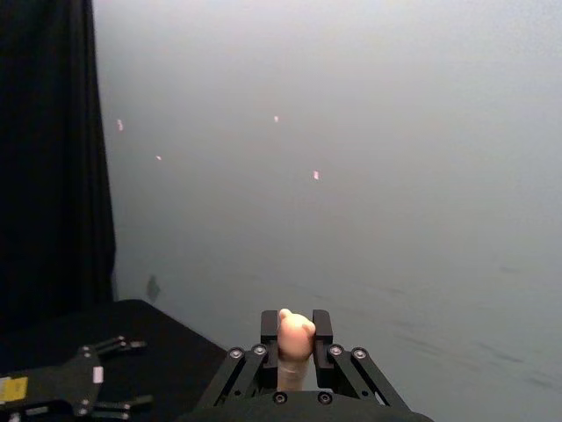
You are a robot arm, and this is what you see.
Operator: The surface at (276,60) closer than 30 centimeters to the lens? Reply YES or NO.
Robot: NO
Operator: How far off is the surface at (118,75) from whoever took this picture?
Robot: 85.6 centimeters, roughly.
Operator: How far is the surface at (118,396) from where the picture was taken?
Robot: It's roughly 54.4 centimeters from the lens.
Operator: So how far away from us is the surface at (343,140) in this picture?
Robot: I'd estimate 46.9 centimeters.
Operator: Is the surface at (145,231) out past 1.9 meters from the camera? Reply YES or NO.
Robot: NO
